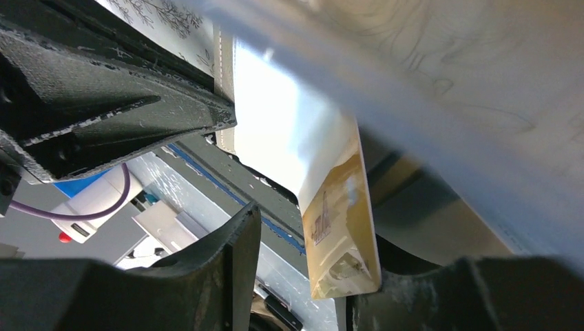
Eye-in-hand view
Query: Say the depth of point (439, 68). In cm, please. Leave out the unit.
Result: 7.3
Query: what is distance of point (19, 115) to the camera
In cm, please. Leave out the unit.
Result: 10.4
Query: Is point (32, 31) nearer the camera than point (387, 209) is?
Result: Yes
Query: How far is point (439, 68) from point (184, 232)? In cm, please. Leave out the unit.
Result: 56.5
